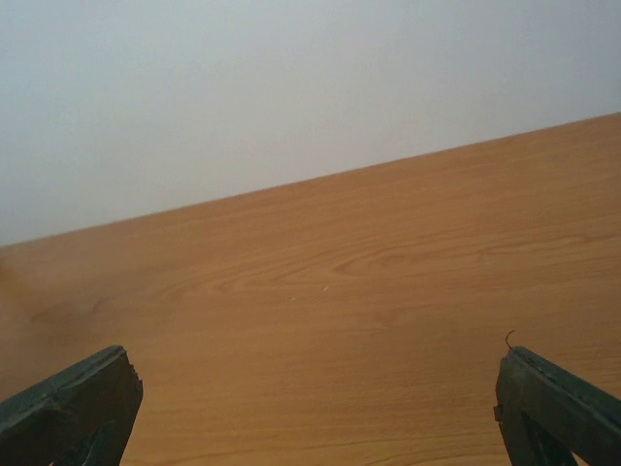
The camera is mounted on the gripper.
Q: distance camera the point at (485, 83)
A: 444 millimeters.
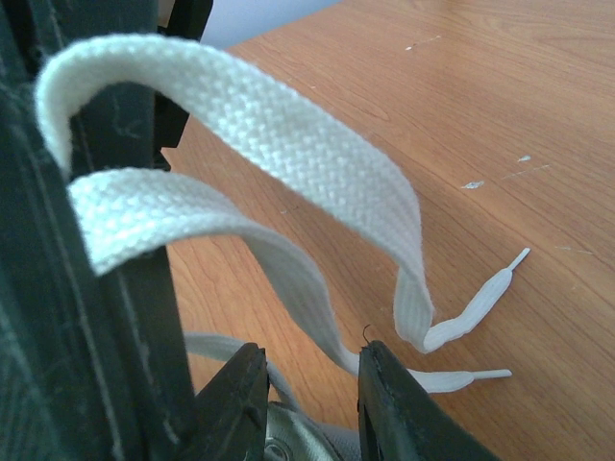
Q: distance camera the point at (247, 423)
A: 70 millimeters.
